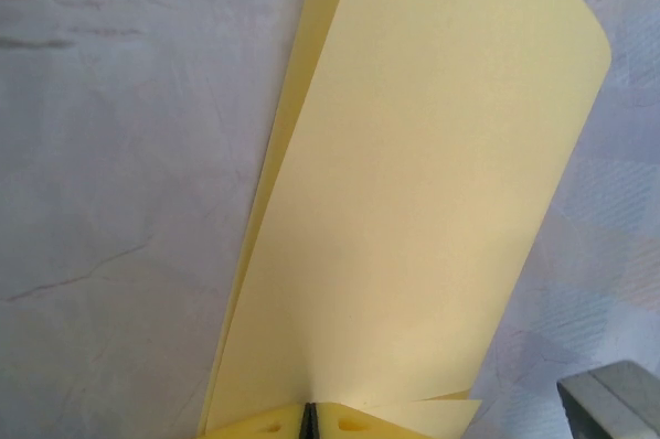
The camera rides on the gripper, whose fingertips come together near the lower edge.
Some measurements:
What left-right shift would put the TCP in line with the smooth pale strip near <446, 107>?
right by 2.9 centimetres
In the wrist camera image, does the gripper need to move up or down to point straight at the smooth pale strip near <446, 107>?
up
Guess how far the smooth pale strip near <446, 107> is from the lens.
roughly 8.9 centimetres
